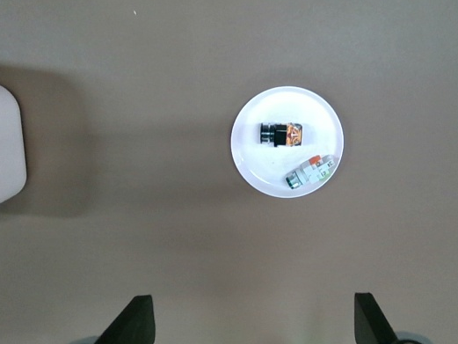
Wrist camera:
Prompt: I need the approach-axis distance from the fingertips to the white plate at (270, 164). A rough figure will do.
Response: Around 42 cm

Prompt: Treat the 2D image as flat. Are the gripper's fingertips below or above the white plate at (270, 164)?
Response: Below

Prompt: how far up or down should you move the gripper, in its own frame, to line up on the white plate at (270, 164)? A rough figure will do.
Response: 3 cm up

